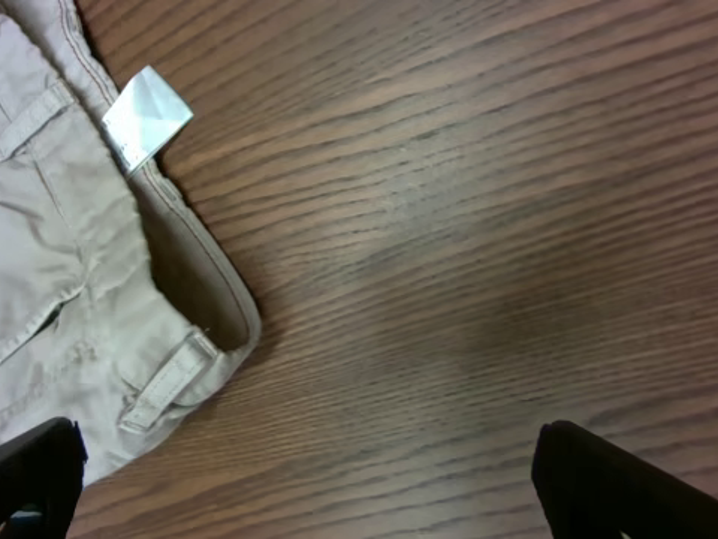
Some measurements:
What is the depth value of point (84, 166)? 233 millimeters
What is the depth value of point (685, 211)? 197 millimeters
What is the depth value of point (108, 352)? 210 millimeters
